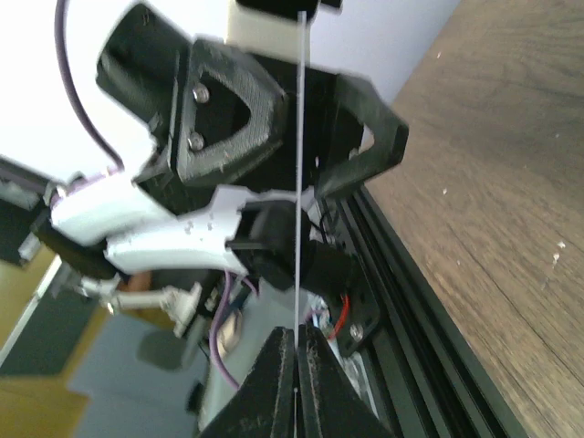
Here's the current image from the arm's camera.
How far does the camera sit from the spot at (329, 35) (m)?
0.591
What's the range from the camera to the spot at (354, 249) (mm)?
453
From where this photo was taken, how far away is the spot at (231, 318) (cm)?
80.4
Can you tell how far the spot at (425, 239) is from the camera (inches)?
13.8
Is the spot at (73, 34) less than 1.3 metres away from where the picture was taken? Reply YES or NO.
YES
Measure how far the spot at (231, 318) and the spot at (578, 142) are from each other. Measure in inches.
27.8
